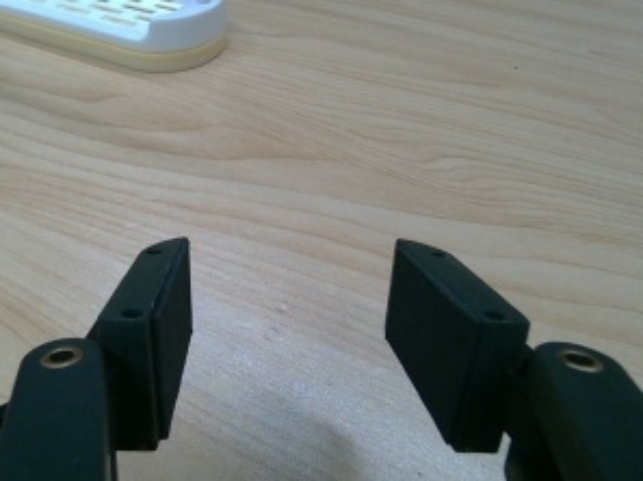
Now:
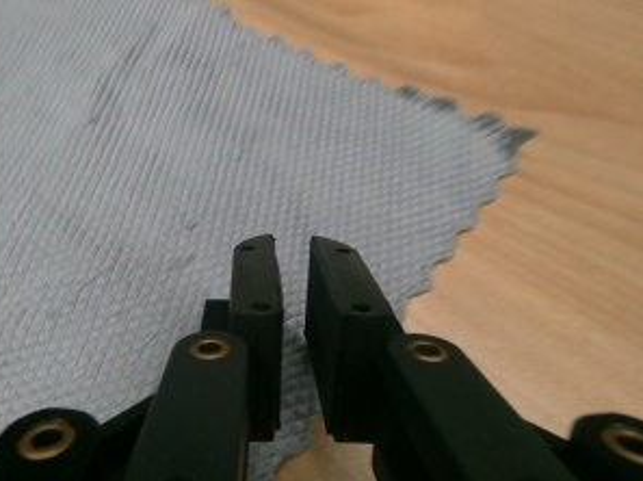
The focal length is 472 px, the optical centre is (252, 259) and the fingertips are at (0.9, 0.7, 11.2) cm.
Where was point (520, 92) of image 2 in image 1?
[231, 145]
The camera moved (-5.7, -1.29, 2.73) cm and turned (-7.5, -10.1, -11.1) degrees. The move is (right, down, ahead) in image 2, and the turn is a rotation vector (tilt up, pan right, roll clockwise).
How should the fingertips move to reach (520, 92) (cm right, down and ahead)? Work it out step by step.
In image 1: (231, 145)
Lens distortion: small
With the camera's turn undone = (231, 145) rotated by (7.5, 10.1, 11.1) degrees = (345, 82)
Disparity in x = 345 - 520 = -175 px
Pixels from centre = 345 - 252 = 93 px
Depth = (focal length * move right - pixels from centre * move ahead) / disparity = (472 * (-5.7) - 93 * 2.73) / (-175) = (-2690.4 - 253.89) / (-175) = -2944.29 / (-175) = 16.8 cm
Right of the camera = (x - centre x) * depth / focal length = (520 - 252) * 16.8 / 472 = 9.5 cm
Down from the camera = (y - centre y) * depth / focal length = (92 - 259) * 16.8 / 472 = -5.9 cm
From the fingertips = (right, down, depth) - fingertips = (9.5, -5.9, 16.8) - (0.9, 0.7, 11.2) = (8.6, -6.6, 5.6) cm
Between the fingers? no
